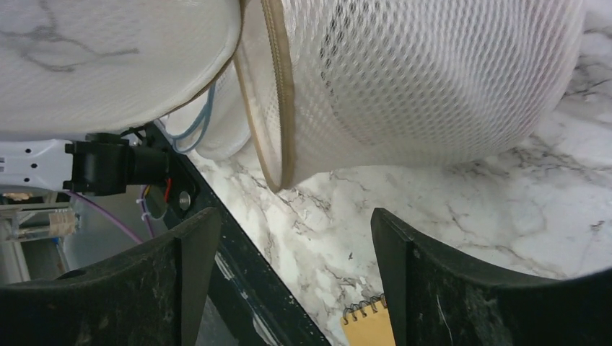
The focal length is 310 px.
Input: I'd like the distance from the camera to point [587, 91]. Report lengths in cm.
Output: 21.2 cm
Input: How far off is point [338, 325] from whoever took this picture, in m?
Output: 0.330 m
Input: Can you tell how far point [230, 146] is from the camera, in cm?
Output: 38.2 cm
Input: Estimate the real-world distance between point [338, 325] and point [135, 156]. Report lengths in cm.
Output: 36.9 cm
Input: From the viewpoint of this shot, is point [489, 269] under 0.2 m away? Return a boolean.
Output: true
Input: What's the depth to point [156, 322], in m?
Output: 0.085 m
